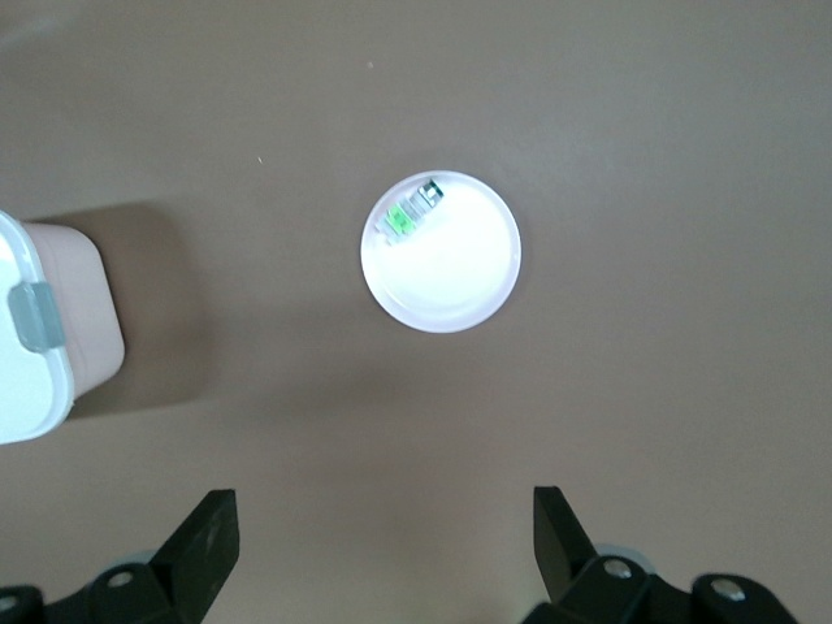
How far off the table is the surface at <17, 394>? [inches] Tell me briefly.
It's 6.0in up.

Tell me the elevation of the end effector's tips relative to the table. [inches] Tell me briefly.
The drop is 17.8in.

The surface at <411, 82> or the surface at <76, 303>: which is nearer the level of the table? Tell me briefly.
It's the surface at <411, 82>.

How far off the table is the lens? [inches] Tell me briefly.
It's 23.7in up.

